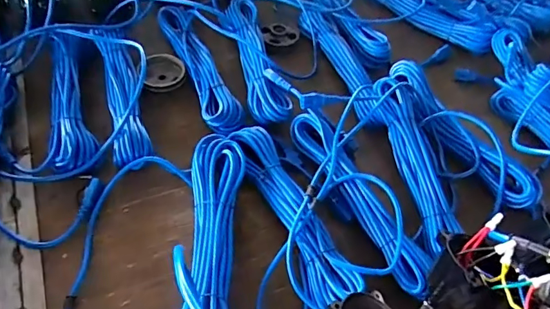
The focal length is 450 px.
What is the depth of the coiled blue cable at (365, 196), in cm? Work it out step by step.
Opposite edges: (299, 115), (426, 287)
Real size: about 33.3 cm
Size in the image = sqrt((426 - 299)^2 + (287 - 115)^2) = 214 px
Depth = focal length * real size / size in the image = 450 * 33.3 / 214 = 70.0 cm
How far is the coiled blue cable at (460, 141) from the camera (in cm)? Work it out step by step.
Opposite edges: (390, 68), (537, 206)
Real size: about 36.0 cm
Size in the image = sqrt((537 - 390)^2 + (206 - 68)^2) = 202 px
Depth = focal length * real size / size in the image = 450 * 36.0 / 202 = 80.2 cm
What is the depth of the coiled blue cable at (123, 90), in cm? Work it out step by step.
Opposite edges: (113, 31), (134, 160)
Real size: about 23.4 cm
Size in the image = sqrt((134 - 113)^2 + (160 - 31)^2) = 131 px
Depth = focal length * real size / size in the image = 450 * 23.4 / 131 = 80.4 cm
